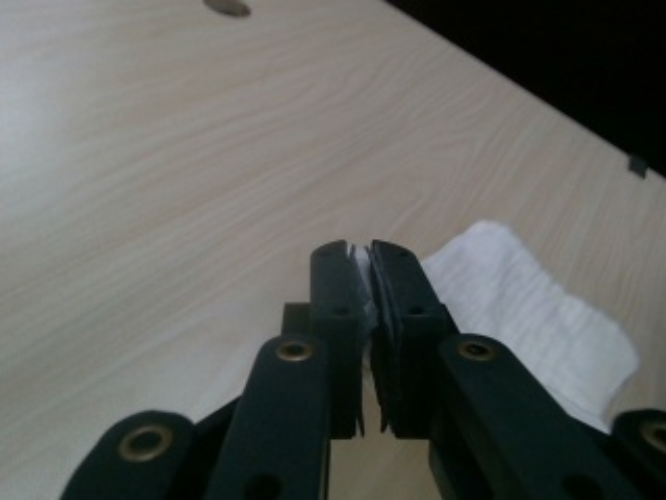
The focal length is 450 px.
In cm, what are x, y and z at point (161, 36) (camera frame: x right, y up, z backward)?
(-14.6, 18.1, -37.5)

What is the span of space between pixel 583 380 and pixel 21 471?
0.957ft

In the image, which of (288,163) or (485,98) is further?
(485,98)

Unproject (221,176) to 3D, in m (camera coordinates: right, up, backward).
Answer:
(-0.073, 0.048, -0.293)

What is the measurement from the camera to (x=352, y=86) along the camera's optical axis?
0.43 meters

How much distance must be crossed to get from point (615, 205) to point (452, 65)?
241mm

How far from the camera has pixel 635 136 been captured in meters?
0.65

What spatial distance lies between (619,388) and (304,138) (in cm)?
27.3

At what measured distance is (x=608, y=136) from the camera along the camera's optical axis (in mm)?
666

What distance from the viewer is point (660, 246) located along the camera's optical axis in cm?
42.4

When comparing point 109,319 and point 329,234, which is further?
point 329,234

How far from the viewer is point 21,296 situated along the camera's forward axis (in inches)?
7.89

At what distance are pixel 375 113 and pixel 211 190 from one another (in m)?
0.19

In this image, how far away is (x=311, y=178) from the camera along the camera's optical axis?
322 millimetres

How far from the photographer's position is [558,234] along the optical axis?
38.1 cm

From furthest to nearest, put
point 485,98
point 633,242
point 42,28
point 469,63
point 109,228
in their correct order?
1. point 469,63
2. point 485,98
3. point 633,242
4. point 42,28
5. point 109,228

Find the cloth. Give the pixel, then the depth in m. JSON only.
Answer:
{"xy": [542, 313], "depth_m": 0.301}

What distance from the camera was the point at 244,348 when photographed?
0.22 metres
